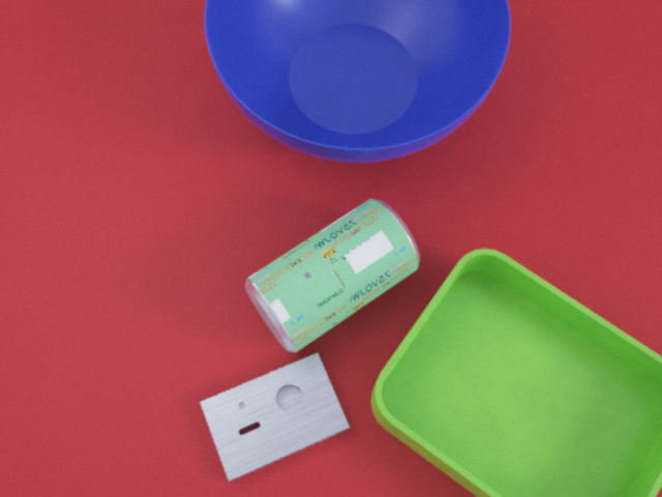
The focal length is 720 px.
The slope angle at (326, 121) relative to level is 1°.
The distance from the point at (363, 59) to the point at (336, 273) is 23.0 cm.
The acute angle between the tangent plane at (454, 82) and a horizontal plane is 42°.
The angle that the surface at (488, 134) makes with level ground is 0°.
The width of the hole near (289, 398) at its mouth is 2.1 cm.
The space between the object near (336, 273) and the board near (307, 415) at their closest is 0.9 cm.
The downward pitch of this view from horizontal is 70°.
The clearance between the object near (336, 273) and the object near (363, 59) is 2.8 cm.
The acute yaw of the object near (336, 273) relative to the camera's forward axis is 53°.
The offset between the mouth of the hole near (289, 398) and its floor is 0.9 cm.
